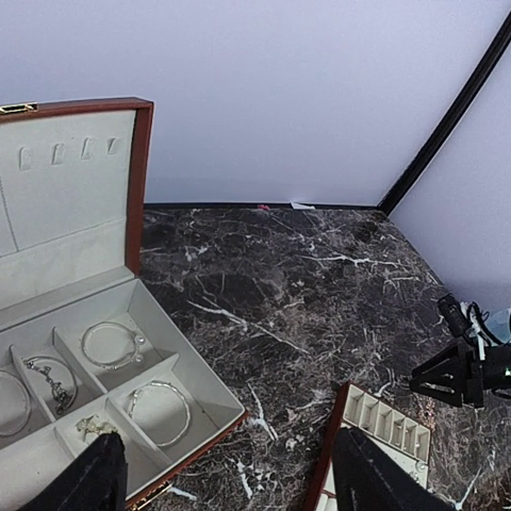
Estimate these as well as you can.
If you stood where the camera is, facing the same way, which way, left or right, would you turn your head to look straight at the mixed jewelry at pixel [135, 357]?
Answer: left
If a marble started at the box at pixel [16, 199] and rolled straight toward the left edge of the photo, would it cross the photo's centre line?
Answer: no
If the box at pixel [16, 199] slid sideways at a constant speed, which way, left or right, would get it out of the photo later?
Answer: right
